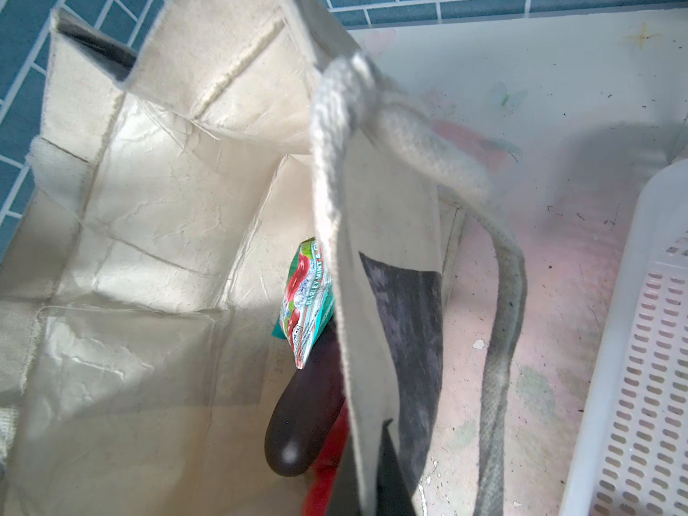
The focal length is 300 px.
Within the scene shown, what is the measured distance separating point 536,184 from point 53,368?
0.470 meters

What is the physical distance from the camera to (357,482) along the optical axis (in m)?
0.067

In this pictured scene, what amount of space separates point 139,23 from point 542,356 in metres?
0.766

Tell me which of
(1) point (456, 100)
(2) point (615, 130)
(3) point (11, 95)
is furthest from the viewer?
(3) point (11, 95)

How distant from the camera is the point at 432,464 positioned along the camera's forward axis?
0.295m

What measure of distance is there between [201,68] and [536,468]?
379mm

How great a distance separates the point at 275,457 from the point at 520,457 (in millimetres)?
235

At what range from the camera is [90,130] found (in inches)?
7.51

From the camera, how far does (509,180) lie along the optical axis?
13.55 inches

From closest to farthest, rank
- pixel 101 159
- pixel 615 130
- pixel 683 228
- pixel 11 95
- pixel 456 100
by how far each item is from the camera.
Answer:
pixel 101 159, pixel 683 228, pixel 615 130, pixel 456 100, pixel 11 95

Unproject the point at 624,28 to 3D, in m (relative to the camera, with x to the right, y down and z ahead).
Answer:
(0.330, -0.252, 0.337)

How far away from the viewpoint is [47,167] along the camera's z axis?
194 mm

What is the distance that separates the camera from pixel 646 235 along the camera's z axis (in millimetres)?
193

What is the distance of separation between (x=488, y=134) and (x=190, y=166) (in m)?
0.336

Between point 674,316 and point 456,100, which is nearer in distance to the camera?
point 674,316

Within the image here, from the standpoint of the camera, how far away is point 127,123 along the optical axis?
0.195 metres

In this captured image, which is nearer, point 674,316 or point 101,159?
point 101,159

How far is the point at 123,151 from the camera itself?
0.206 meters

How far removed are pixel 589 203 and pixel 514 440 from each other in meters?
0.242

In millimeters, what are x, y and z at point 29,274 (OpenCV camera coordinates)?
(-209, 11, 217)

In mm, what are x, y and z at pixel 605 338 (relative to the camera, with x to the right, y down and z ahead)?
(175, 50, 186)

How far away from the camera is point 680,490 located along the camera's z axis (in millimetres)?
218

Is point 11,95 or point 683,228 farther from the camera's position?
point 11,95
